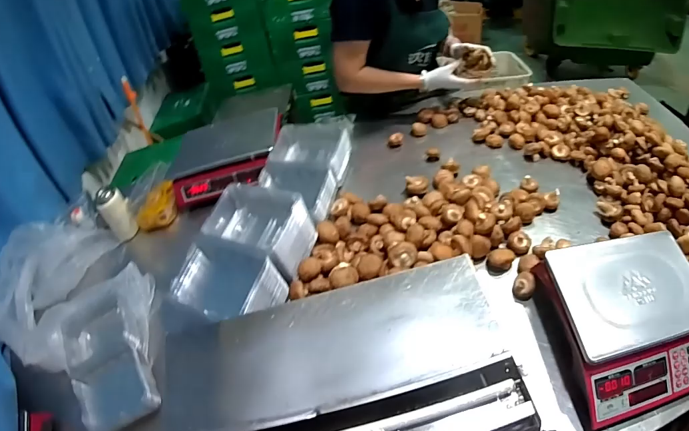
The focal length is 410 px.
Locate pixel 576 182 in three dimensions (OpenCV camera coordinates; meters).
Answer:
(0.549, -0.094, 0.872)

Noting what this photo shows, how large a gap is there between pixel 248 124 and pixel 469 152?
1.960 ft

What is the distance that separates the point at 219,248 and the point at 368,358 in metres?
0.349

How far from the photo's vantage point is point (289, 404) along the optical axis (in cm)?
49.4

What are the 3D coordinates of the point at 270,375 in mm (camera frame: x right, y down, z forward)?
(-105, 212, 520)

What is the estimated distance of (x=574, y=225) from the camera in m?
0.792

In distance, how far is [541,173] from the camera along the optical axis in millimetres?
909

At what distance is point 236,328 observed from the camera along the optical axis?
1.871 ft

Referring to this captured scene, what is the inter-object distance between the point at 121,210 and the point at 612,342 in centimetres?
112.6

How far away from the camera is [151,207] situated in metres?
1.003

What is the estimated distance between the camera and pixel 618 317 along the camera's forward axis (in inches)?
20.81

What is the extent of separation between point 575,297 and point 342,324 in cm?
37.4

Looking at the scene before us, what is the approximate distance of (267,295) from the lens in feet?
2.244

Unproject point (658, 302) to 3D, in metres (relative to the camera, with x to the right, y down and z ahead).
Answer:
(0.515, 0.130, 0.519)

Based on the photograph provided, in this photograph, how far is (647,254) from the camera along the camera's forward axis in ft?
1.913

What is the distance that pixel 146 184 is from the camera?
962 millimetres
